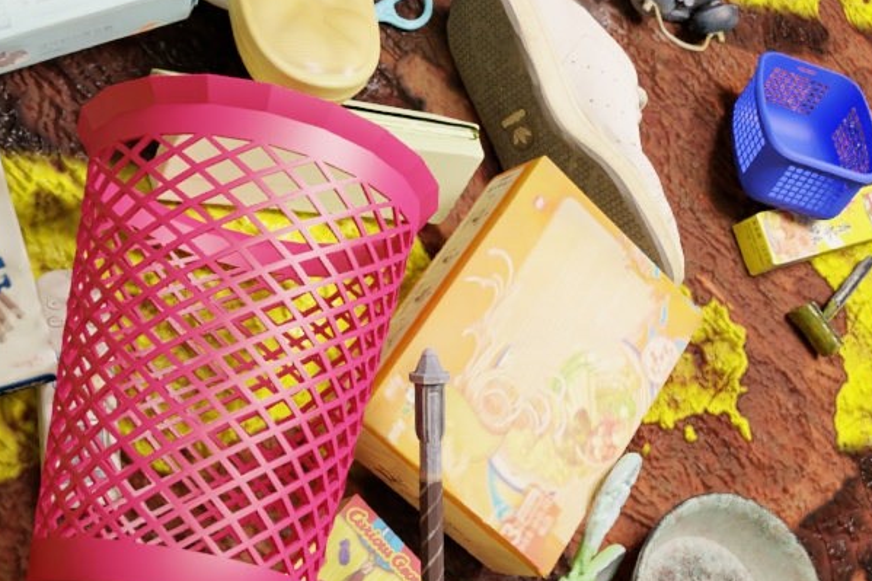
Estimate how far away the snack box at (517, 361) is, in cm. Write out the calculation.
Edges: (592, 200), (406, 499)
True size ≈ 20.5 cm
Size in pixels = √((592 - 406)² + (499 - 200)²) = 352 px
Focal length ≈ 1340 px
Depth = focal length · true size / size in pixels = 1340 · 20.5 / 352 = 78.0 cm
